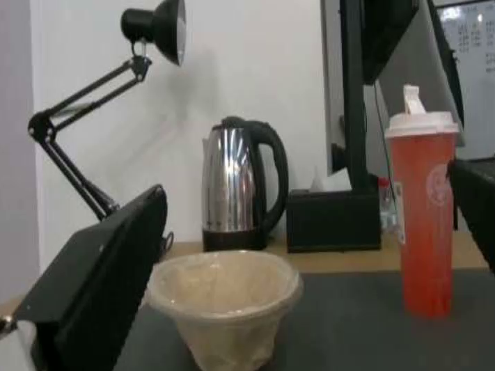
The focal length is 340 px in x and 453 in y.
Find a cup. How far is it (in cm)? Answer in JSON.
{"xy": [420, 136], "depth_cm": 39.7}
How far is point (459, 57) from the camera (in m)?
2.553
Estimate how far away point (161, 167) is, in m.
0.956
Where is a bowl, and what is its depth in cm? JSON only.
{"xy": [227, 299], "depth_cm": 40.8}
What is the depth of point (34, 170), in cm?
100.3
